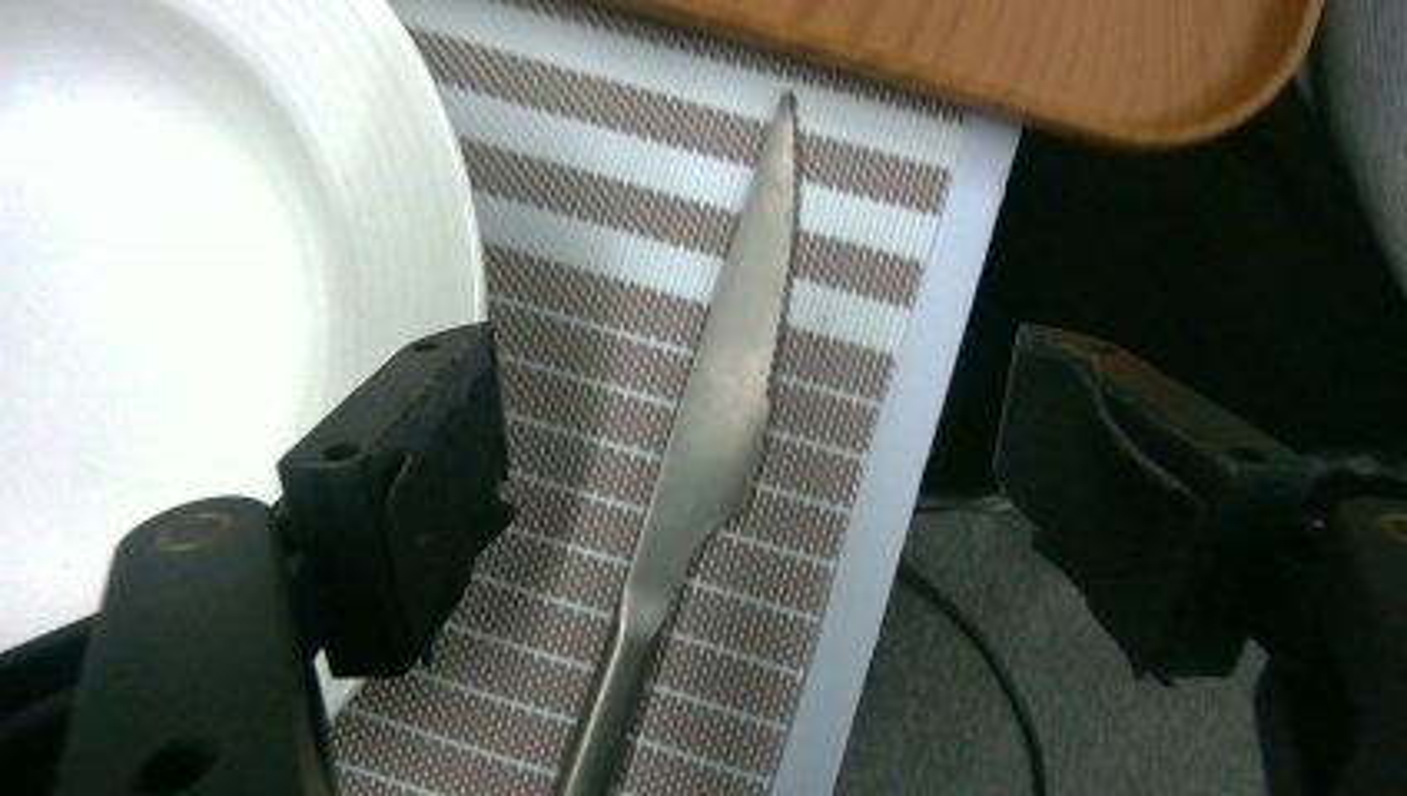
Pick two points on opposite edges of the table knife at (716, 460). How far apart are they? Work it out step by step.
True size ≈ 2.1 cm
Edge pixels: (667, 444), (756, 473)
Size in pixels = √((756 − 667)² + (473 − 444)²) = 94 px
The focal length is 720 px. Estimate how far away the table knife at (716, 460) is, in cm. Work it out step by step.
Depth = focal length × true size ÷ size in pixels = 720 × 2.1 ÷ 94 = 16.1 cm
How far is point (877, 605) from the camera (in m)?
0.166
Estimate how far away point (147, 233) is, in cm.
16.7
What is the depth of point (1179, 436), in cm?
7.7
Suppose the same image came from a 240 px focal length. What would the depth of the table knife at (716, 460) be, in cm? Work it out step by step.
Depth = focal length × true size ÷ size in pixels = 240 × 2.1 ÷ 94 = 5.4 cm
